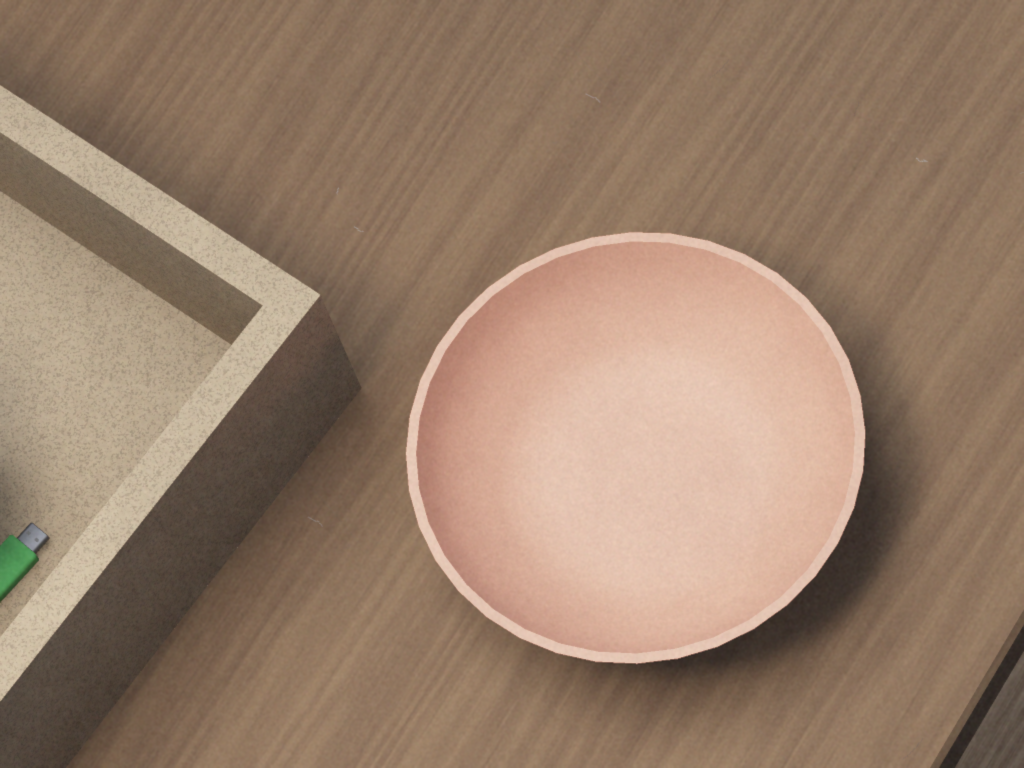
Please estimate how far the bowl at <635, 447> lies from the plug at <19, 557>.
Approx. 0.194 meters.
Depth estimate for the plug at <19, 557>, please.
Approx. 1.178 meters.
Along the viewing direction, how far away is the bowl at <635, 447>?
Approx. 1.170 meters.
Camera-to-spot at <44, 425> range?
Approx. 1.199 meters.
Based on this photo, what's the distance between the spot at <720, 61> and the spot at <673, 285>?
Approx. 0.090 meters.
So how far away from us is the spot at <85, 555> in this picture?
Approx. 1.103 meters.
